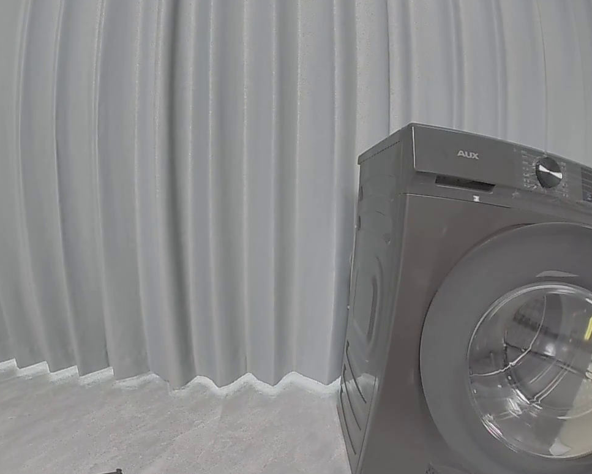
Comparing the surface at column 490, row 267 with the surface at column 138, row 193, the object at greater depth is the surface at column 138, row 193.
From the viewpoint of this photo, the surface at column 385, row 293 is 0.623 m away.
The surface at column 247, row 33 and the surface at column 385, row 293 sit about 0.940 m from each other.
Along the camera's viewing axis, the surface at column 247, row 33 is 1.001 m out.
